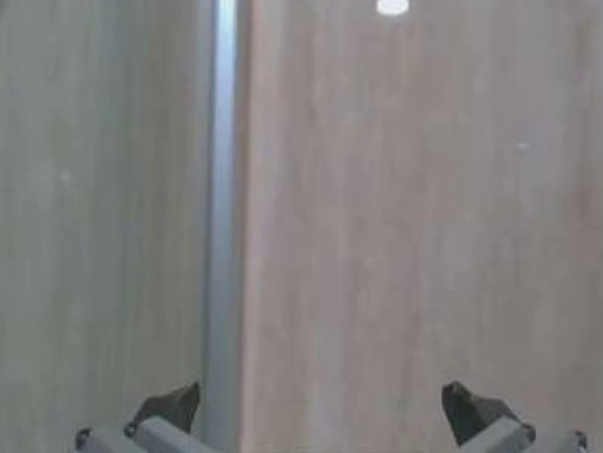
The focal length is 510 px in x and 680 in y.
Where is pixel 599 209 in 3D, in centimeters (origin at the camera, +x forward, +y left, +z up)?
(49.3, -29.1, 1.3)

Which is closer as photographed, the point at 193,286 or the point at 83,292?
the point at 83,292

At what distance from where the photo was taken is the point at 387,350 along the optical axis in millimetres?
528

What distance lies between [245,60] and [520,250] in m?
0.333

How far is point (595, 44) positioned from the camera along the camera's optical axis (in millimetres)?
505

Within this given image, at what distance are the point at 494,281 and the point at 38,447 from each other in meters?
0.498

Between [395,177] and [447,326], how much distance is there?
129 millimetres

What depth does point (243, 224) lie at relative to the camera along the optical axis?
57.2 centimetres

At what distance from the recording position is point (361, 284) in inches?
21.27

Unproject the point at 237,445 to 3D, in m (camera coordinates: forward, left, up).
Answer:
(0.550, 0.071, -0.181)

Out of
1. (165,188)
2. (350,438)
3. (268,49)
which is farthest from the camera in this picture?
(268,49)

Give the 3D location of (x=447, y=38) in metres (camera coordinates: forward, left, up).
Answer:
(0.544, -0.155, 0.151)

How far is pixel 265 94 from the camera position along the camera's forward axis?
0.590 metres

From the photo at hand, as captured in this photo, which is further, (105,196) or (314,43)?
(314,43)

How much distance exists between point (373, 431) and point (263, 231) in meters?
0.203

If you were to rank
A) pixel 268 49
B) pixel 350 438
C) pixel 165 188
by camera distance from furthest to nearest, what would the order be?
pixel 268 49, pixel 350 438, pixel 165 188

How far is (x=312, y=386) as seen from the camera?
54.2 cm

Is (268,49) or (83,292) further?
(268,49)

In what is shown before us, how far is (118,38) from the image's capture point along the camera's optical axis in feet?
1.514

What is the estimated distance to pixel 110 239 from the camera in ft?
1.518

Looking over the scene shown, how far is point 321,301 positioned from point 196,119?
196 millimetres

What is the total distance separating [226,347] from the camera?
545 millimetres

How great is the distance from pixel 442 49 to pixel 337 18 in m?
0.121
